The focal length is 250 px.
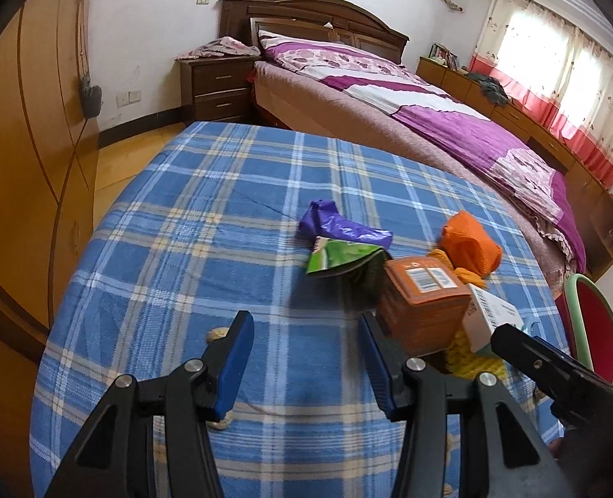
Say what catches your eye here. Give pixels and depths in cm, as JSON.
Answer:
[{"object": "green packet", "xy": [341, 257], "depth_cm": 15.5}]

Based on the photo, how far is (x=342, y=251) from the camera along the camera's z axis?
6.28 inches

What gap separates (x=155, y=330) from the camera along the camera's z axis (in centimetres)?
14.1

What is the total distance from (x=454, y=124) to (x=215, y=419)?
1.203 meters

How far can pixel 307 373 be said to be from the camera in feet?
0.472

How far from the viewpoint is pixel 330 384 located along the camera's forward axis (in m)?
0.141

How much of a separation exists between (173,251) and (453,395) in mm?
202

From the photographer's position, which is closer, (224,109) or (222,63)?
(222,63)

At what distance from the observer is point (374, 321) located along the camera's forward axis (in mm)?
107

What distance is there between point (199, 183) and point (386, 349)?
0.775 ft

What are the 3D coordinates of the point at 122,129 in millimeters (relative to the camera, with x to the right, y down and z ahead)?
(-1286, -840, 1262)

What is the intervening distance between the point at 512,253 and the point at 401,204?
193 mm

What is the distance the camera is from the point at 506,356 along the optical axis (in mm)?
99

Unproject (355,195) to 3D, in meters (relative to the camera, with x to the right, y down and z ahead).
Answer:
(0.054, -0.059, 0.271)

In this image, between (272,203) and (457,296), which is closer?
(457,296)

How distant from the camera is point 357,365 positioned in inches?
5.95

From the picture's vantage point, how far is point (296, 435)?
117 millimetres

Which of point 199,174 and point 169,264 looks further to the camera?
point 199,174
